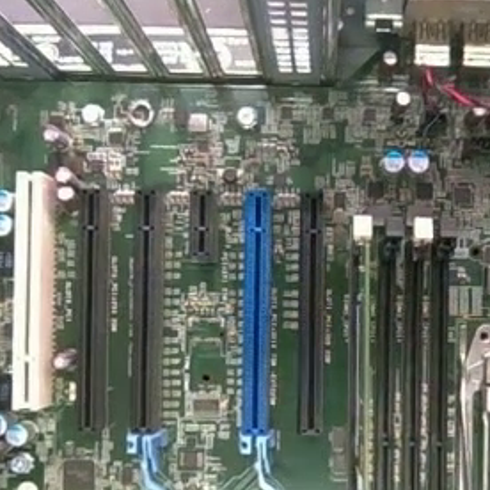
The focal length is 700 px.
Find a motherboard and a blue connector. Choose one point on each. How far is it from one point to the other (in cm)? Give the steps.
Motherboard: at (380, 320), depth ≈ 26.9 cm
Blue connector: at (254, 437), depth ≈ 25.9 cm
Gap across the image ≈ 6.4 cm
Depth gap = 26.9 − 25.9 = 1.0 cm
Straight-line distance = √(gap across the image² + depth gap²) = √(6.4² + 1.0²) = 6.5 cm
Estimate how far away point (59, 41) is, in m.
0.232
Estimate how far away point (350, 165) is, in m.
0.271
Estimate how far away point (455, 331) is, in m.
0.271
